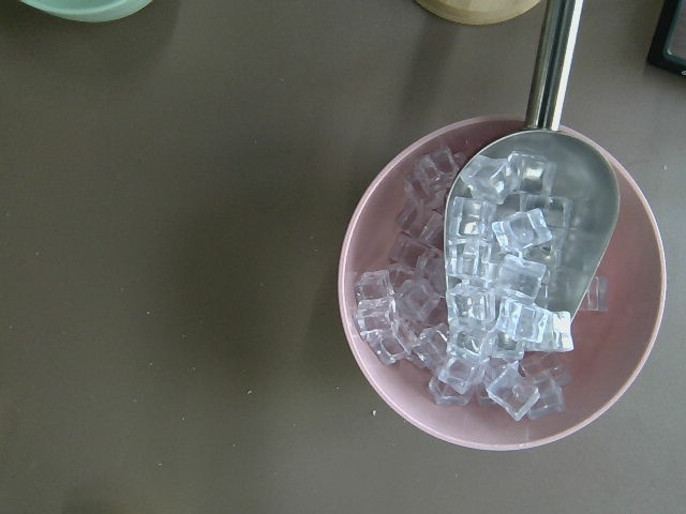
1. Which is at less depth: the spot at pixel (535, 222) or the spot at pixel (416, 262)?
The spot at pixel (535, 222).
2. camera to the spot at pixel (145, 30) distance pls
I need it in centimetres. Round it. Say it as you would aloud.
Thirty-seven centimetres.
3. What's the length of the vector from the spot at pixel (120, 307) to the spot at pixel (535, 222), in centimetres? Round it. Say it as you would aloud.
Thirty centimetres.
